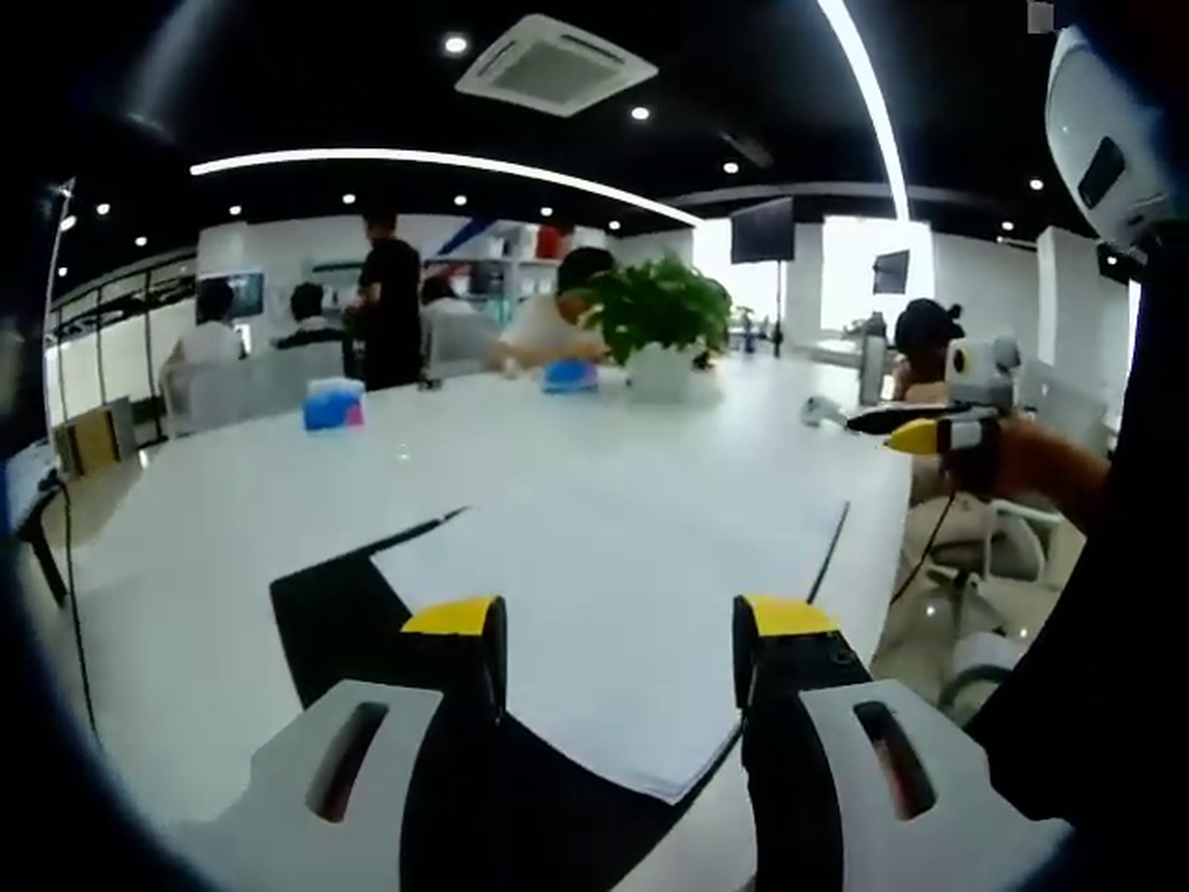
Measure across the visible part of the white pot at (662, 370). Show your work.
Real size ≈ 14.6 cm
Opposite edges: (628, 368), (692, 378)
Apparent size = √((692 - 628)² + (378 - 368)²) = 65 px
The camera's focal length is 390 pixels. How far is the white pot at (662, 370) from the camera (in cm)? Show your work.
Depth = focal length · real size / apparent size = 390 · 14.6 / 65 = 87.6 cm
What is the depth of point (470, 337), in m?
2.249
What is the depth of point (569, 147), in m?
3.608
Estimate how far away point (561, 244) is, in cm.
563.7
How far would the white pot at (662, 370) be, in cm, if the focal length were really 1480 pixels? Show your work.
Depth = focal length · real size / apparent size = 1480 · 14.6 / 65 = 332.4 cm
